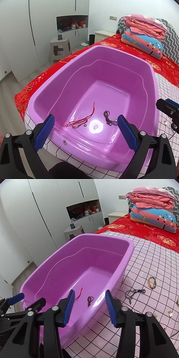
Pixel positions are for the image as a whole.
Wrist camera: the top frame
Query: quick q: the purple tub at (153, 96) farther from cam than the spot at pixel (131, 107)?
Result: Nope
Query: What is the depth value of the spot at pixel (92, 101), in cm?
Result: About 35.7cm
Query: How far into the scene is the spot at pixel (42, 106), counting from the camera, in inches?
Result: About 6.5in
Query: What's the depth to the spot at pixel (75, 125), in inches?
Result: About 11.2in
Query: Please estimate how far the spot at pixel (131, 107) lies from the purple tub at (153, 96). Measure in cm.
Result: About 15.0cm
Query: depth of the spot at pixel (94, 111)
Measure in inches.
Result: About 12.9in
